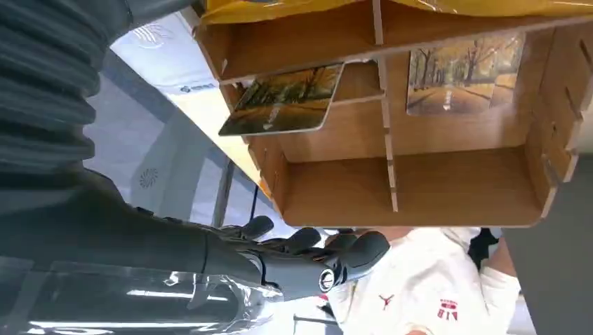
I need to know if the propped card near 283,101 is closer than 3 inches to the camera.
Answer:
nope
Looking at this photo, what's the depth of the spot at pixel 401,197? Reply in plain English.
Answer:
9.9 inches, roughly.
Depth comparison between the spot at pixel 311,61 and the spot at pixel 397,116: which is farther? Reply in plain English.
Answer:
Farther: the spot at pixel 397,116
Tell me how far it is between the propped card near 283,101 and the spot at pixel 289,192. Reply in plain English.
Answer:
My estimate is 5.8 inches.
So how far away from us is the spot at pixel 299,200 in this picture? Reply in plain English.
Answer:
That's 11.1 inches.
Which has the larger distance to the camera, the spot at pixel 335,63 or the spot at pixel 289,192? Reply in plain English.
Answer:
Farther: the spot at pixel 289,192
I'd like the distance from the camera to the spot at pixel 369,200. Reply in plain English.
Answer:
Estimated at 10.2 inches.
